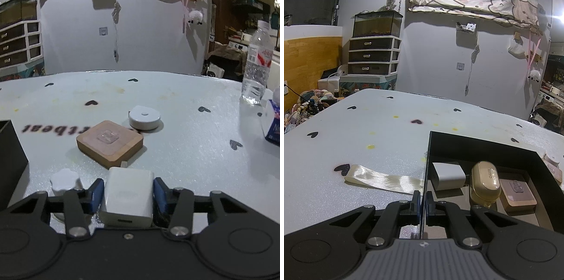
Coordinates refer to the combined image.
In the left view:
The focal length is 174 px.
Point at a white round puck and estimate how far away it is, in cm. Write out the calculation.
Location: (144, 117)
Endpoints: (128, 116), (160, 120)
Span in pixels = sqrt((160 - 128)^2 + (120 - 116)^2) = 32 px
Actual span ≈ 5.1 cm
Depth = focal length * actual span / span in pixels = 174 * 5.1 / 32 = 27.7 cm
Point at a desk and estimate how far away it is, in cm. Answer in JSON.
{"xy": [185, 126], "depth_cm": 27.2}
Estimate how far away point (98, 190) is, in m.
0.113
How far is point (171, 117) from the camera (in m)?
0.295
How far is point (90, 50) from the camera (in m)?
1.008
